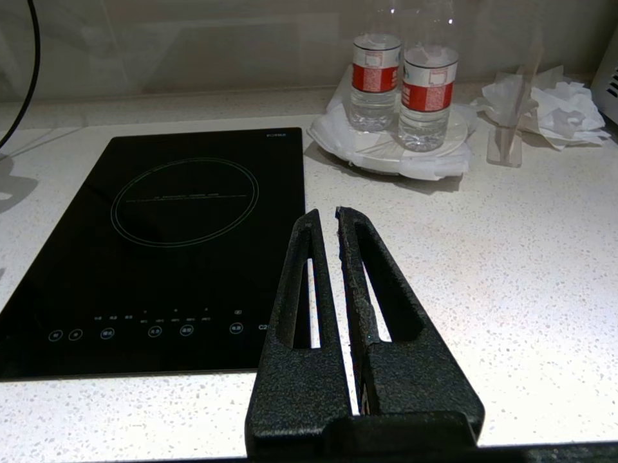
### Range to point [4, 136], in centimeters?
62.4

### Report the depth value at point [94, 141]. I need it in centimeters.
66.1

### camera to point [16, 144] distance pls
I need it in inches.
26.1

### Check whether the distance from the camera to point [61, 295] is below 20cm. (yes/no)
no

